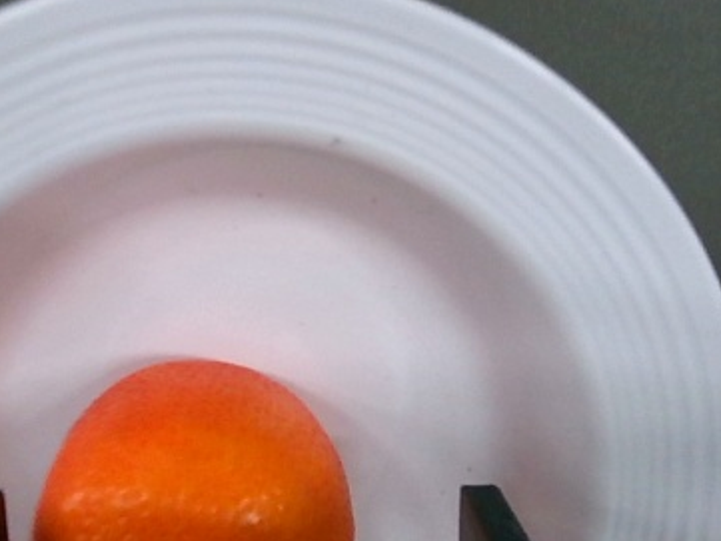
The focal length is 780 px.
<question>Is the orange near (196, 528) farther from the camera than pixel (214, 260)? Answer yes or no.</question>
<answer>no</answer>
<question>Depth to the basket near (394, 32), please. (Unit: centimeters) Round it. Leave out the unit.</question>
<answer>no basket in this image</answer>
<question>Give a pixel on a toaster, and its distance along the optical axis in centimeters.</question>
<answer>toaster not visible</answer>
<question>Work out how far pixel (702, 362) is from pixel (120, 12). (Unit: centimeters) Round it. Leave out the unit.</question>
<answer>14</answer>
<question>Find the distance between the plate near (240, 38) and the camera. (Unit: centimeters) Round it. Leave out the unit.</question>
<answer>15</answer>
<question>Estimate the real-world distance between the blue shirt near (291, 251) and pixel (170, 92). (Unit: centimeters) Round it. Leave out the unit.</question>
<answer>not in the image</answer>
